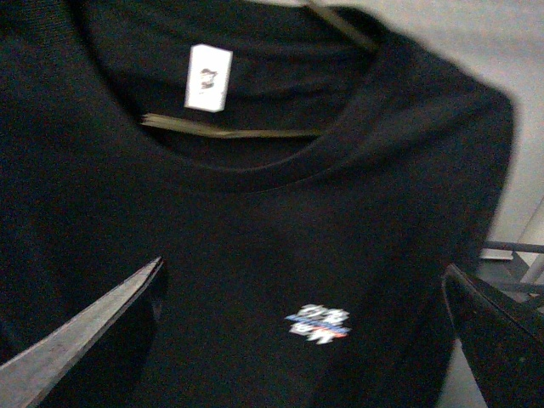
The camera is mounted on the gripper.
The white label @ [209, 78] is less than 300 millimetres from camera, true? yes
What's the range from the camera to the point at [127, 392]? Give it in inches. 3.2 inches
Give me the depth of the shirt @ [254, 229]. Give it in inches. 8.9 inches
